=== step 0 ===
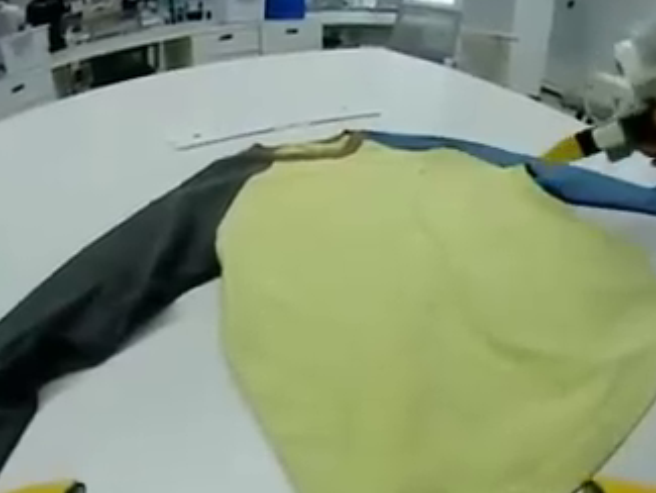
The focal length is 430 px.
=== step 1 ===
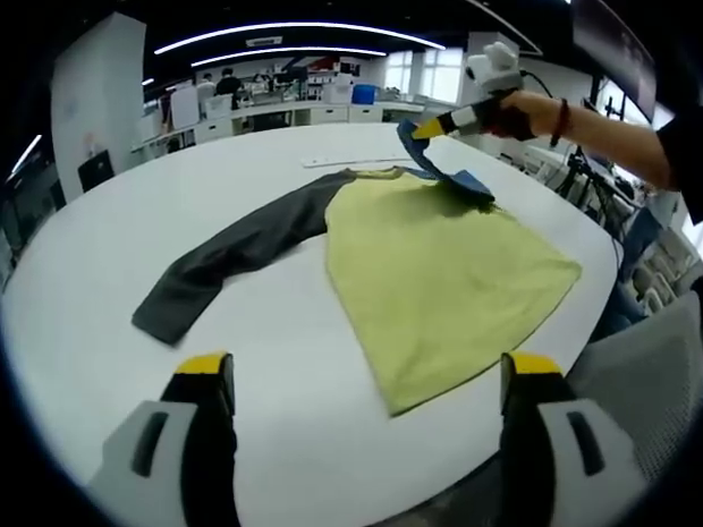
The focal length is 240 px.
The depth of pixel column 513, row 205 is 0.4 m.
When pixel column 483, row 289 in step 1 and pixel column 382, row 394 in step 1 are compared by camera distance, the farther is pixel column 483, row 289 in step 1.
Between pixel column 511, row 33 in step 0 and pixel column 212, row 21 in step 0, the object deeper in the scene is pixel column 511, row 33 in step 0.
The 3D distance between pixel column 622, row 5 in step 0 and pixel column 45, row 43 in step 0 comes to 5.3 m.
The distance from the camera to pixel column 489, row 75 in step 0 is 3.9 m.
